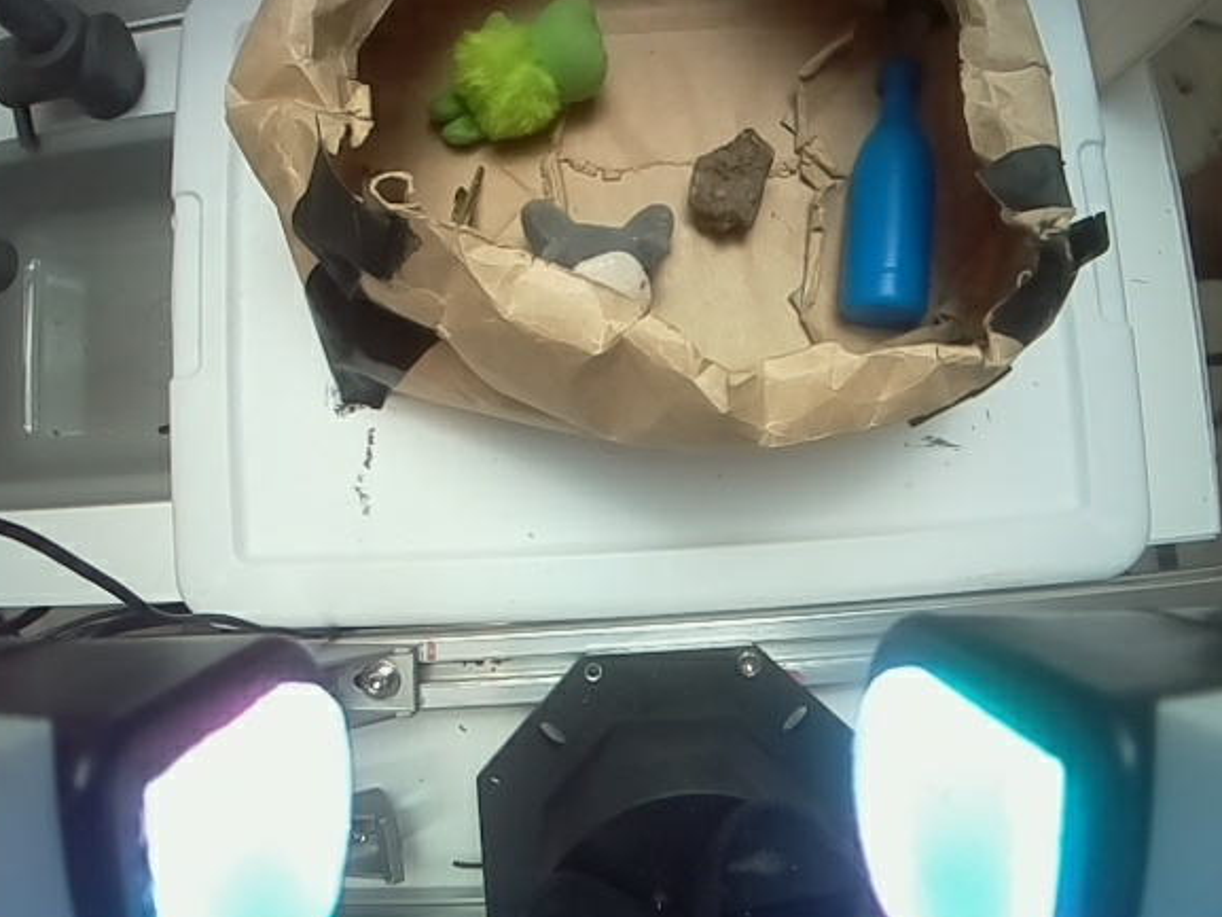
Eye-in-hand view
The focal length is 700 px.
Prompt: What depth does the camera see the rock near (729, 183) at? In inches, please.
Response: 11

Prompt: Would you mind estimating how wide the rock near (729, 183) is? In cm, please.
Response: 3

